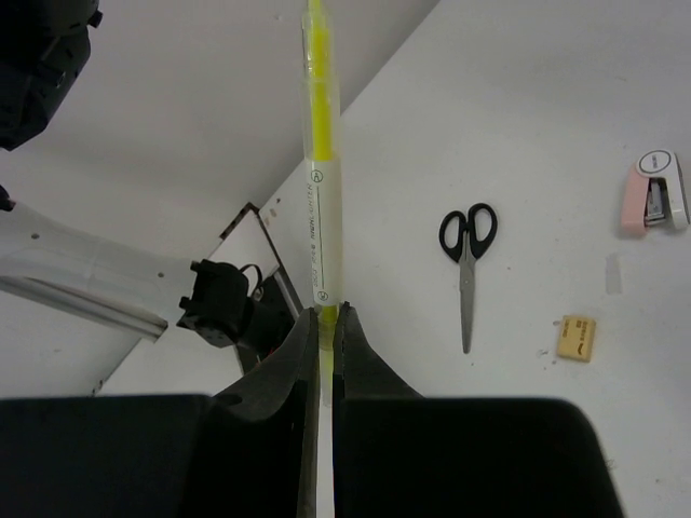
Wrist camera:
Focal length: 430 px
Question: When you look at this picture and think about how far things are from the camera, which would you say is nearer, the spot at (321, 37) or the spot at (447, 147)?
Answer: The spot at (321, 37)

Question: Between the spot at (391, 445) and the spot at (234, 80), what's closest to the camera?
Answer: The spot at (391, 445)

Question: Looking at this photo, would you say the spot at (631, 118) is nearer to the camera than the spot at (243, 92)? Answer yes or no.
Answer: Yes

Question: camera to the spot at (16, 237) distance pls
I need it in millimeters.
Answer: 403 millimeters

Question: Now find how far the spot at (631, 118) is from the spot at (321, 37). I need it in millimeters.
Answer: 402 millimeters

